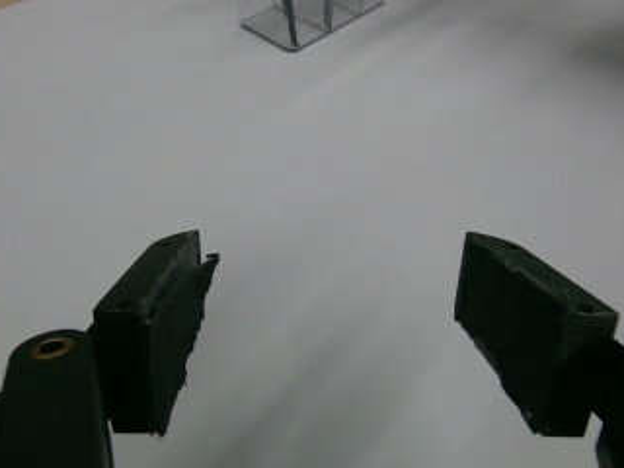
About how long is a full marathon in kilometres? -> About 42 kilometres
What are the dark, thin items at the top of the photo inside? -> The dark, thin items are inside a clear container.
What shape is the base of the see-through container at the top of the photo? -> Rectangular with rounded corners
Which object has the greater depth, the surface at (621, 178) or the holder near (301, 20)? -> holder near (301, 20)
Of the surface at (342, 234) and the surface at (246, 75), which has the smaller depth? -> surface at (342, 234)
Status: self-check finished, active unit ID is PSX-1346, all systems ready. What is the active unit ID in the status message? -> The active unit ID is PSX-1346.
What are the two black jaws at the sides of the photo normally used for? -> Gripping and holding objects
